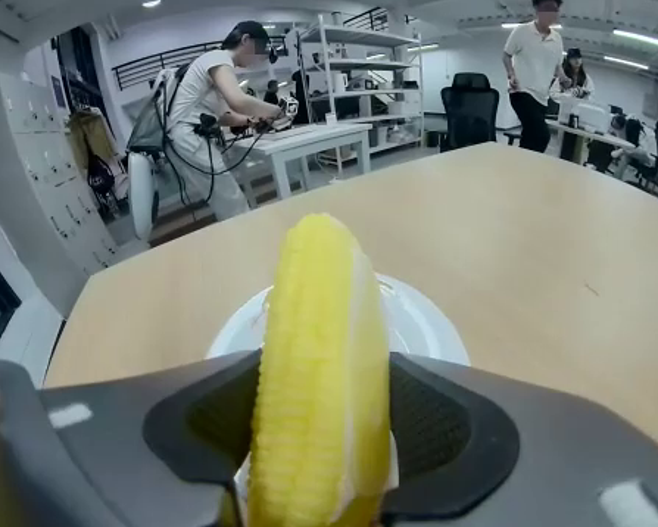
Prompt: Point (440,220) — depth? In cm, please.
Response: 25.1 cm

Prompt: Need to know the nearer one: point (499,312) or point (468,237).
Response: point (499,312)

Prompt: depth check: point (433,143) beyond point (521,315)?
Response: yes

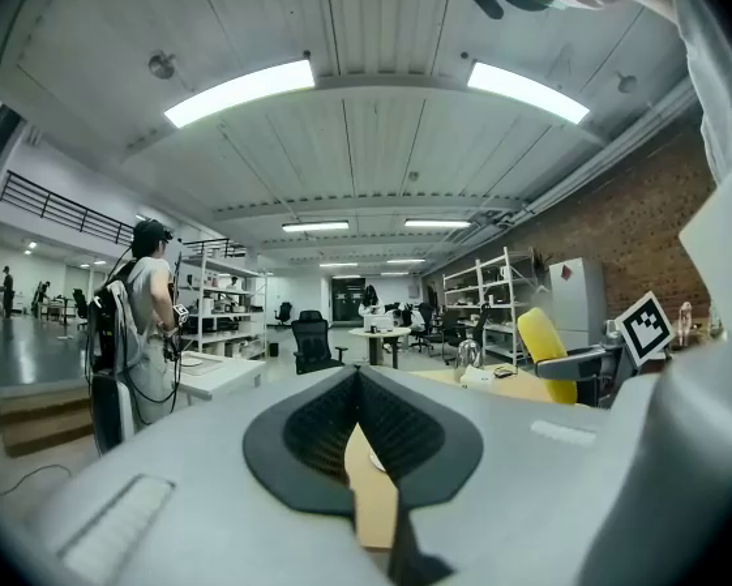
Prompt: Point (521,304) — depth? In cm, please.
Response: 290.6 cm

Prompt: Need to know the nearer one: point (517,227) or point (364,158).
Response: point (364,158)

Prompt: depth check: point (217,191) beyond point (436,360)?
Response: no

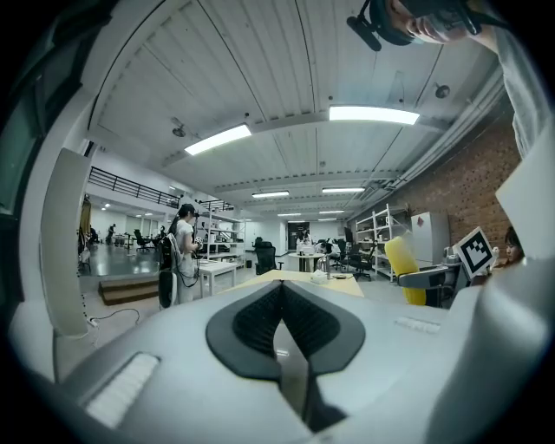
Prompt: Point (371,192) — depth? In cm, please.
Response: 375.5 cm

Prompt: Need to know the nearer one: point (195,157) or point (221,173).
Response: point (195,157)

Prompt: depth check: point (168,164) beyond point (198,173)?
Response: no

